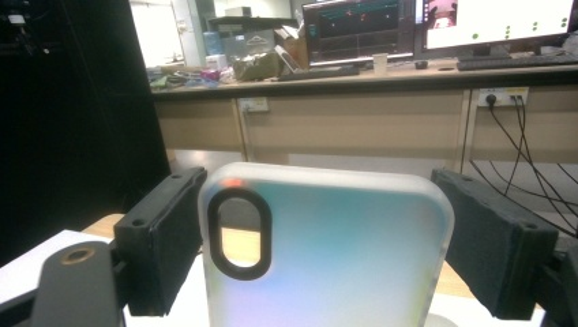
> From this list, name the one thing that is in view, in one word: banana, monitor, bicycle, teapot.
Monitor
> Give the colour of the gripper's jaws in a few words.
Dark grey or black
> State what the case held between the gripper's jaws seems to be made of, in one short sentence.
It seems to be made of translucent plastic.
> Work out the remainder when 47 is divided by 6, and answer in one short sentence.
The remainder is 5.
> The spot at [383, 196] — depth, in m? Answer in JSON.
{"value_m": 0.075}
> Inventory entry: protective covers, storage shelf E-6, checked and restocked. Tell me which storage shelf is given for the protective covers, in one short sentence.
The protective covers are on storage shelf E-6.
